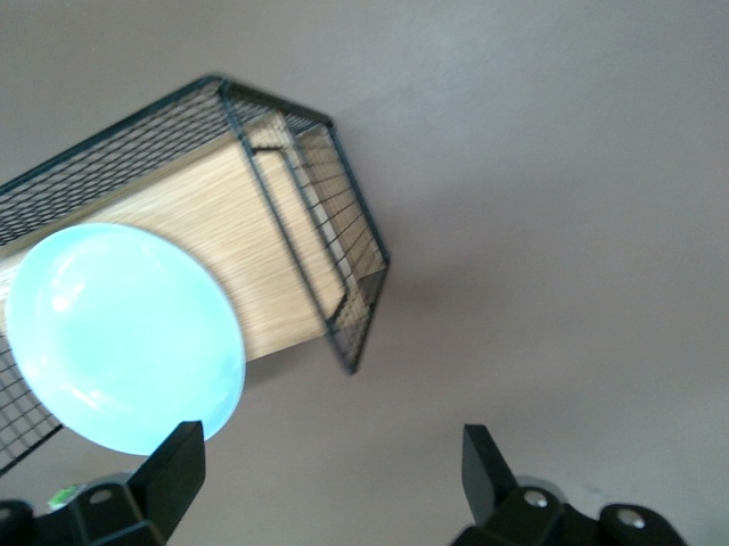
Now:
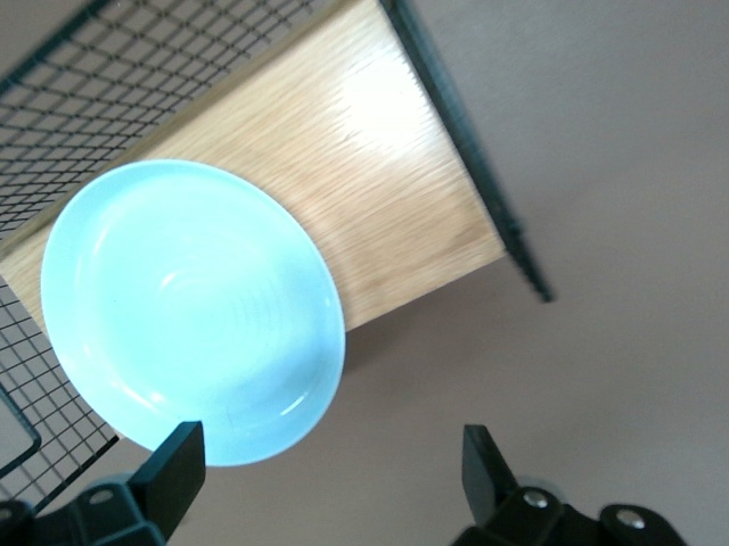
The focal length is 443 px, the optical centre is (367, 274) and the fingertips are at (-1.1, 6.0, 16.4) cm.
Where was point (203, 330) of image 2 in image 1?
[137, 349]
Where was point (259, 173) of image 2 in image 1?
[189, 237]
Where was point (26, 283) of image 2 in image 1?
[1, 294]
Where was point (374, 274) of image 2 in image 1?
[272, 321]
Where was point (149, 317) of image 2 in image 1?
[93, 337]
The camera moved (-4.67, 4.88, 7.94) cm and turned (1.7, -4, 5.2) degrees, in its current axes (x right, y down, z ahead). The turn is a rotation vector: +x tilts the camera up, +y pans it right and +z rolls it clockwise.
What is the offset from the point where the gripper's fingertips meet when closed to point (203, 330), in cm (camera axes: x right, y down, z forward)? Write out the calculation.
Same point in image 1: (137, 349)
Lens distortion: small
With the camera's turn undone = (137, 349) rotated by (-1.7, 4, -5.2) degrees = (182, 379)
Parallax in y = 379 - 330 = 49 px
Pixels from centre = 379 - 274 = 105 px
Depth = (focal length * move down - pixels from centre * move ahead) / parallax = (443 * 4.88 - 105 * 7.94) / 49 = (2161.84 - 833.7) / 49 = 1328.14 / 49 = 27.1 cm
Right of the camera = (x - centre x) * depth / focal length = (203 - 367) * 27.1 / 443 = -10.0 cm
Down from the camera = (y - centre y) * depth / focal length = (330 - 274) * 27.1 / 443 = 3.4 cm
From the fingertips = (right, down, depth) - fingertips = (-10.0, 3.4, 27.1) - (-1.1, 6.0, 16.4) = (-8.9, -2.6, 10.7) cm
Would the fingertips close on that exact spot? no
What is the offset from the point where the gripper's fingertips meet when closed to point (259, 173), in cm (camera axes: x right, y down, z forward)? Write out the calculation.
Same point in image 1: (189, 237)
Lens distortion: small
With the camera's turn undone = (189, 237) rotated by (-1.7, 4, -5.2) degrees = (222, 265)
Parallax in y = 265 - 173 = 92 px
Pixels from centre = 265 - 274 = -9 px
Depth = (focal length * move down - pixels from centre * move ahead) / parallax = (443 * 4.88 - (-9) * 7.94) / 92 = (2161.84 - (-71.46)) / 92 = 2233.3 / 92 = 24.3 cm
Right of the camera = (x - centre x) * depth / focal length = (259 - 367) * 24.3 / 443 = -5.9 cm
Down from the camera = (y - centre y) * depth / focal length = (173 - 274) * 24.3 / 443 = -5.5 cm
From the fingertips = (right, down, depth) - fingertips = (-5.9, -5.5, 24.3) - (-1.1, 6.0, 16.4) = (-4.8, -11.5, 7.9) cm
Would the fingertips close on that exact spot? no
